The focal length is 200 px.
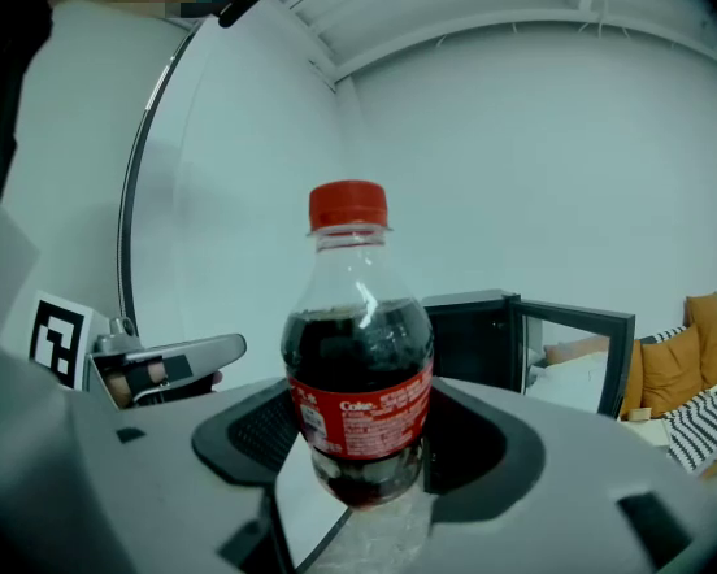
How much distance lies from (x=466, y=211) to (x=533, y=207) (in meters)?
0.345

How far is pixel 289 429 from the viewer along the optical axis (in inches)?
3.63

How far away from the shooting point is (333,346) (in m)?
0.074

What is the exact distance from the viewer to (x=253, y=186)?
576mm

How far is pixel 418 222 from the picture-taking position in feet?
3.344

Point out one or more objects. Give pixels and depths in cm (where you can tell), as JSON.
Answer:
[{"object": "fridge", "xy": [474, 336]}, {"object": "cola bottle", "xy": [357, 369], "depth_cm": 7.1}]

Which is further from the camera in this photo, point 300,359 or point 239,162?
point 239,162

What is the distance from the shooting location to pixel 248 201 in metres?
0.557

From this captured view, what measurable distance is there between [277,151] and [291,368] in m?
0.885

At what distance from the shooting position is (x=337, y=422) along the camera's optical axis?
7.4 cm

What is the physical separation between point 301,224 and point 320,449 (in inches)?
30.77

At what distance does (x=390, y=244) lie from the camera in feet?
3.643

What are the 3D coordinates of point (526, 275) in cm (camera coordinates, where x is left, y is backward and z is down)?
(-82.4, -78.6, -5.3)

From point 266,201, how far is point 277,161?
20.5 cm

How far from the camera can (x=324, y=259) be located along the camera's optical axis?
88 millimetres

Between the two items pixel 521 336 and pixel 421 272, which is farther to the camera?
pixel 421 272

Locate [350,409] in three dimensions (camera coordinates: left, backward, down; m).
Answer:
(0.003, -0.071, 0.049)

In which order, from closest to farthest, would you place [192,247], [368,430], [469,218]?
[368,430] < [192,247] < [469,218]
